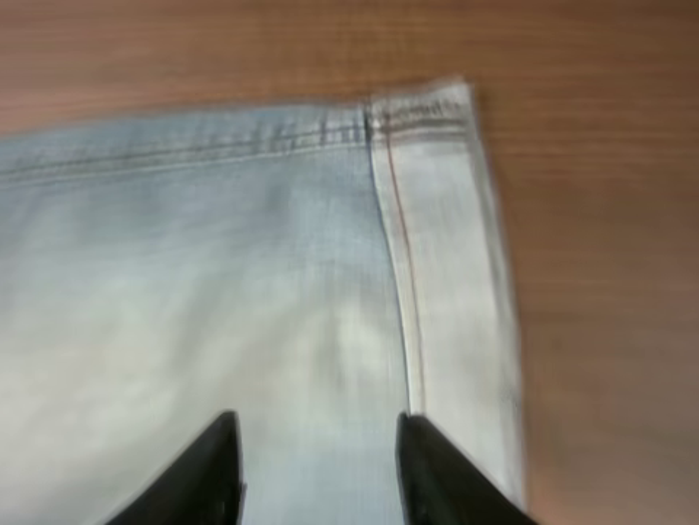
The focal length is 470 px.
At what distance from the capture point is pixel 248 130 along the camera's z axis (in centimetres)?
17.4

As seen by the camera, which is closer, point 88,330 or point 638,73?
point 638,73

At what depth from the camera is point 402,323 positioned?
0.169 meters

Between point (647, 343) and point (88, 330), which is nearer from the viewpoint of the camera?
point (647, 343)

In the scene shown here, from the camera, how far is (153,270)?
0.179m

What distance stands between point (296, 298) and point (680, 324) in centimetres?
12.9

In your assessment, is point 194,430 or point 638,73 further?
point 194,430

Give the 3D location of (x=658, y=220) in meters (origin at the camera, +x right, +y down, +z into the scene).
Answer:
(0.102, -0.014, 0.158)

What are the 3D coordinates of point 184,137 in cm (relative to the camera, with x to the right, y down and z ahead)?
(-6.3, -4.7, 17.7)

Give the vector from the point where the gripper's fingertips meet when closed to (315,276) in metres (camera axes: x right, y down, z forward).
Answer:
(-0.008, -0.030, 0.077)

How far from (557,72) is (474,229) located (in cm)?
6.0

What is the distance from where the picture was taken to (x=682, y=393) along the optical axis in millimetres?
158

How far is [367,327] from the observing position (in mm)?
170

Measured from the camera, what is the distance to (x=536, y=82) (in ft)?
0.532

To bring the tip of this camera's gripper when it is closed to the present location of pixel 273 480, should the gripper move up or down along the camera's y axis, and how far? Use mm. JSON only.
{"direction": "down", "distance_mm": 47}

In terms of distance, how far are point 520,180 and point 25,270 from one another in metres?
0.194

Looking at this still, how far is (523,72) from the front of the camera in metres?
0.163

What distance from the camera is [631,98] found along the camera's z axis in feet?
0.521

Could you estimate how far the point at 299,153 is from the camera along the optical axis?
17.2cm

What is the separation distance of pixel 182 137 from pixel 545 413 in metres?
0.164

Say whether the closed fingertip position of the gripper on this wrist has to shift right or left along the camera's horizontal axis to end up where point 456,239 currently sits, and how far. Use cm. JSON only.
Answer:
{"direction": "right", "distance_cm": 4.1}

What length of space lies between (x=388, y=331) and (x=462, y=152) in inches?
2.67

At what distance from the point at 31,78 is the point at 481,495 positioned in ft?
0.711

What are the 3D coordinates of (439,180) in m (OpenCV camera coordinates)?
(0.031, -0.029, 0.167)

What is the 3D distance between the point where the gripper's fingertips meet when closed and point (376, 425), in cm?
8.0
